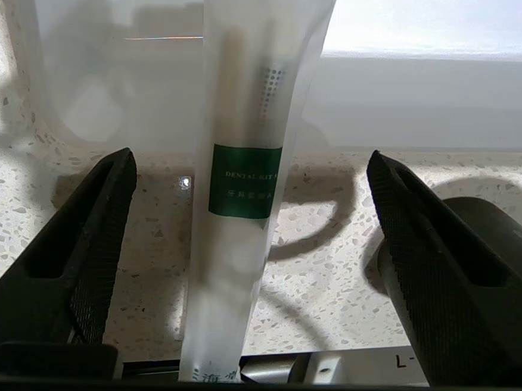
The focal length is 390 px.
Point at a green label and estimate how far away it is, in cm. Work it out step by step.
Pixel: (246, 166)
Edge pixels: (211, 177), (275, 184)
Apparent span = √((275 − 211)² + (184 − 177)²) = 64 px
Real span ≈ 2.3 cm
Depth = focal length × real span / apparent span = 390 × 2.3 / 64 = 14.0 cm
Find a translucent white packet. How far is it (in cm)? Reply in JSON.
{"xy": [270, 2], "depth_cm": 11.0}
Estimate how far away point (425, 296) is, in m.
0.10
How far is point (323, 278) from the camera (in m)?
0.19
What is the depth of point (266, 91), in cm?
12.3
